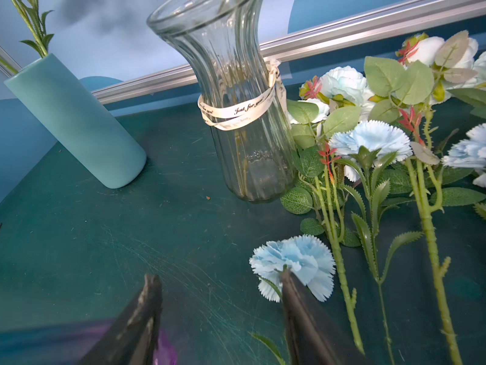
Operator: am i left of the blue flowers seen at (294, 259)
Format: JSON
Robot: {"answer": true}
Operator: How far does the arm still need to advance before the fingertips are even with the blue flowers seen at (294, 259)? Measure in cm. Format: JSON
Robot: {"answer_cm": 6.6}
